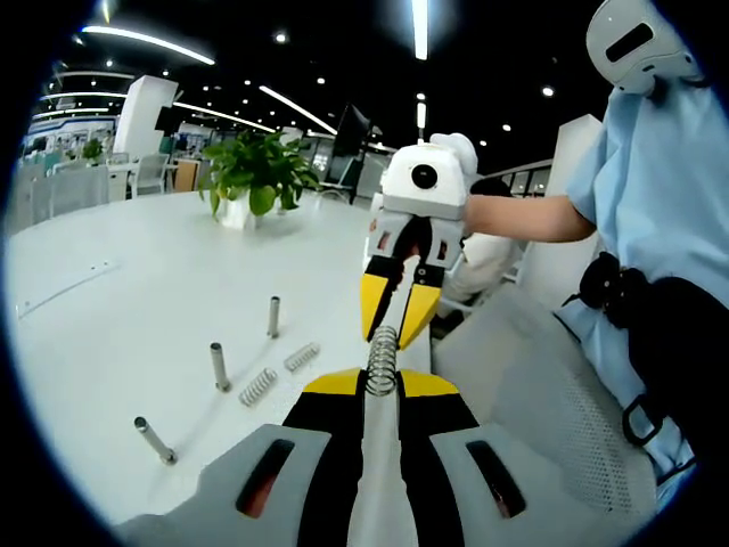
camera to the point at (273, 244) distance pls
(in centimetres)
60.1cm

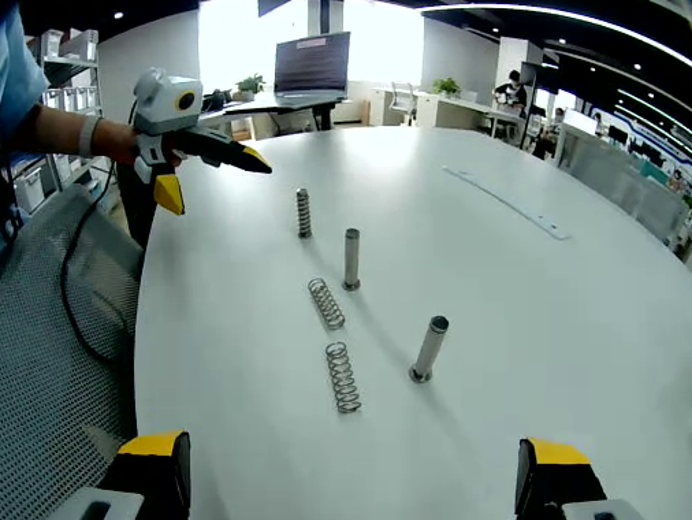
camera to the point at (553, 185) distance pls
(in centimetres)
62.7cm

